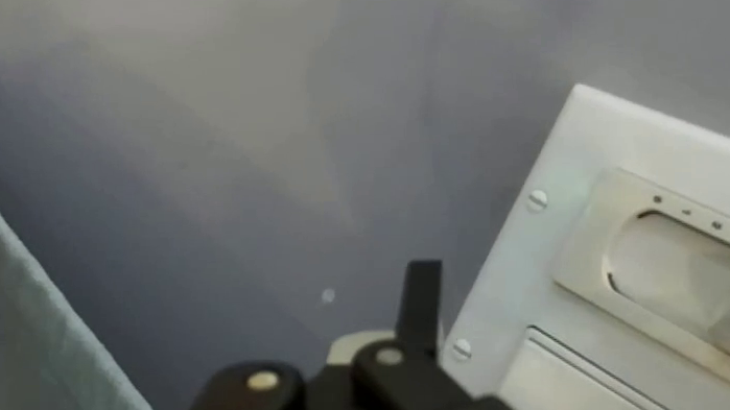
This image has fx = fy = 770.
Q: how far away is the flat rocker at 604,408 from the camera in this shot
A) 17.9 cm B) 29.1 cm
A: A
Q: Camera-to-dimmer at 667,262 range?
A) 17.8 cm B) 10.6 cm
A: A
Q: Let me know the depth of the spot at 441,220.
A) 42.4 cm B) 76.2 cm C) 23.6 cm D) 137.0 cm
A: C
Q: Estimate the camera's range to the spot at 446,281.
A) 11.2 cm B) 5.5 cm C) 23.0 cm
A: C
Q: What's the depth to the spot at 501,345?
A) 28.9 cm B) 41.1 cm C) 20.3 cm
A: C
Q: What's the camera's distance to the spot at 641,381?
A) 3.9 cm B) 17.4 cm C) 10.6 cm D) 6.4 cm
A: B
Q: Give me the direct distance from the dimmer at 667,262 to the flat rocker at 604,408.
A) 3.9 cm B) 12.1 cm C) 6.8 cm
A: A
